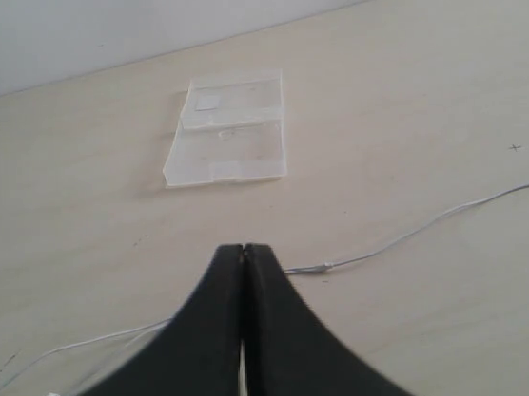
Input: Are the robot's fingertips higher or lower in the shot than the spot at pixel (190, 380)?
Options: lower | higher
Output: higher
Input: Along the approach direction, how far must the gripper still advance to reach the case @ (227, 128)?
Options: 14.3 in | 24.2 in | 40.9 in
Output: 14.3 in
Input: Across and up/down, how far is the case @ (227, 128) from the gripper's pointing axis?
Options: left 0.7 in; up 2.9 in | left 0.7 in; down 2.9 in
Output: left 0.7 in; down 2.9 in
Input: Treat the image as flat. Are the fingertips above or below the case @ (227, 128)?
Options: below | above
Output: below
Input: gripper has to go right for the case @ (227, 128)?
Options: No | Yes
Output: No
